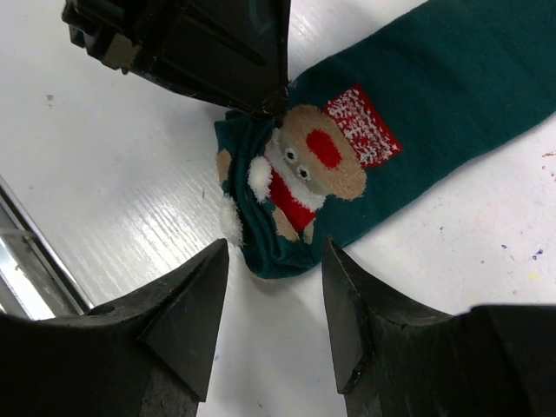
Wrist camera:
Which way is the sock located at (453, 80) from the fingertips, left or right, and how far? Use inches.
Estimate: 3.5 inches to the right.

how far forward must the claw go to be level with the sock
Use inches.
Looks like 2.9 inches.

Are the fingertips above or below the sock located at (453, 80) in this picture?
The fingertips appear below the sock located at (453, 80) in the picture.

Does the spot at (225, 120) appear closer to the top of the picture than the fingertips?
Yes.

